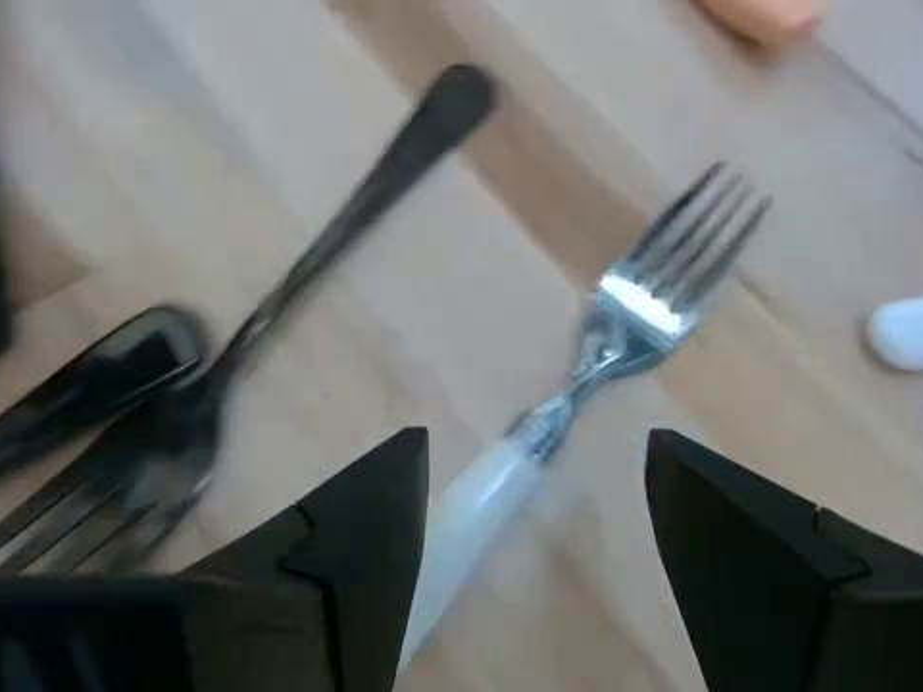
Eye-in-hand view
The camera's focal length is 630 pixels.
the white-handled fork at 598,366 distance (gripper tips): 4.8 cm.
